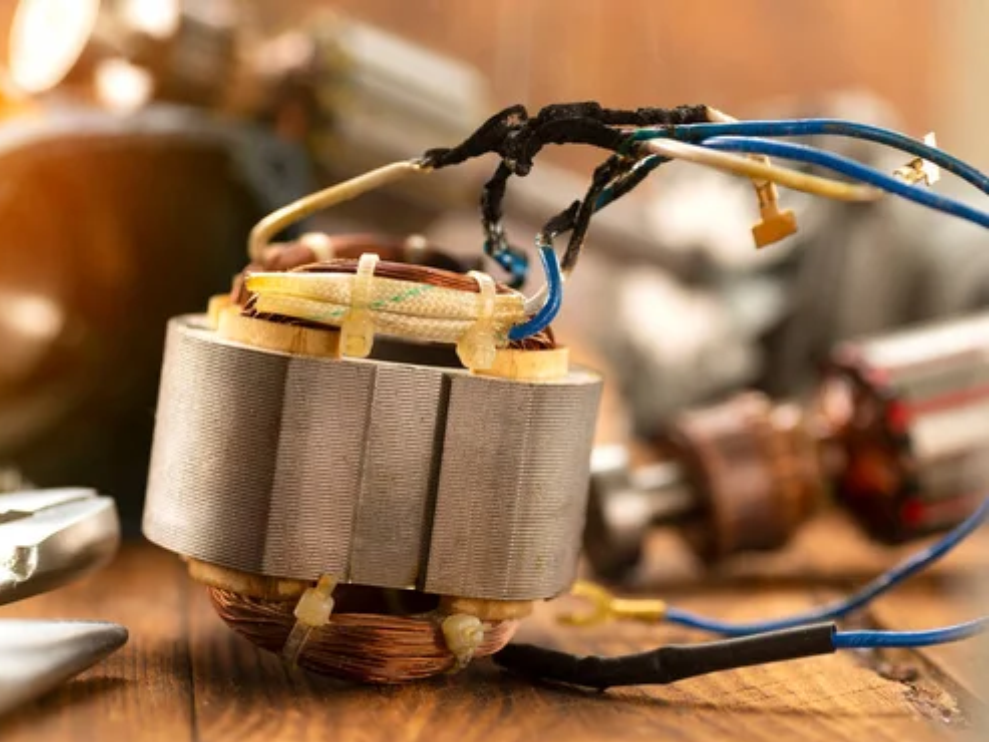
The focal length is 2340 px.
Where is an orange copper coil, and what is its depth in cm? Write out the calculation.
Pixel: (354, 640)
Edges: (217, 612), (494, 652)
Span in pixels = sqrt((494 - 217)^2 + (652 - 612)^2) = 280 px
Real span: about 3.8 cm
Depth = focal length * real span / span in pixels = 2340 * 3.8 / 280 = 31.8 cm
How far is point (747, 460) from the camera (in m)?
0.431
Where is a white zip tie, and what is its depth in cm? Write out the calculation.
Pixel: (480, 329)
Edges: (474, 369), (486, 275)
Span in pixels = sqrt((486 - 474)^2 + (369 - 275)^2) = 95 px
Real span: about 1.2 cm
Depth = focal length * real span / span in pixels = 2340 * 1.2 / 95 = 29.6 cm
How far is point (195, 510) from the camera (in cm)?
31.3
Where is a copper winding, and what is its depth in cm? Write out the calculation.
Pixel: (388, 267)
Edges: (247, 267), (552, 331)
Span in pixels = sqrt((552 - 247)^2 + (331 - 267)^2) = 312 px
Real span: about 4.4 cm
Depth = focal length * real span / span in pixels = 2340 * 4.4 / 312 = 33.0 cm
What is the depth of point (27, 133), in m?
0.434
